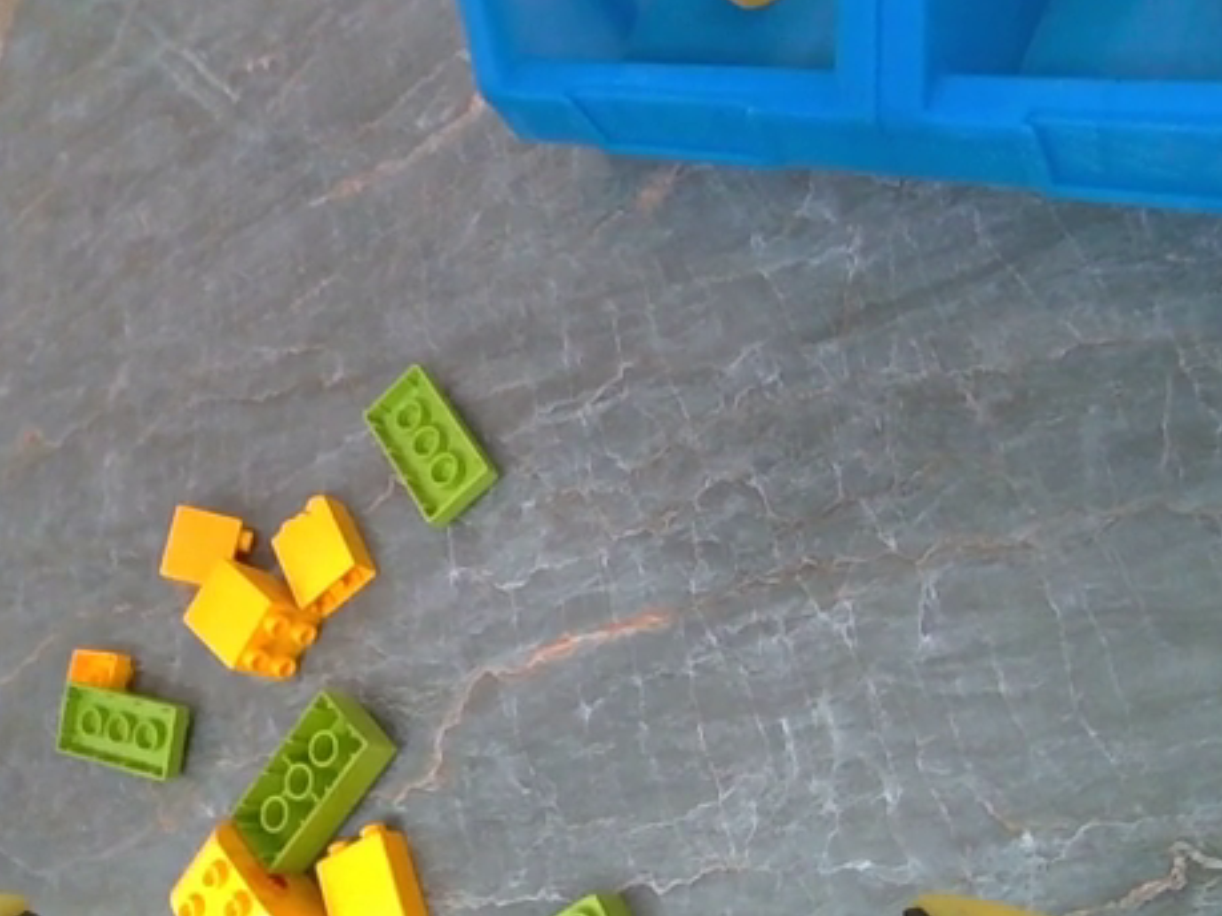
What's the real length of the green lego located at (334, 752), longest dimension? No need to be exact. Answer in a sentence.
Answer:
I'd guess 7 cm.
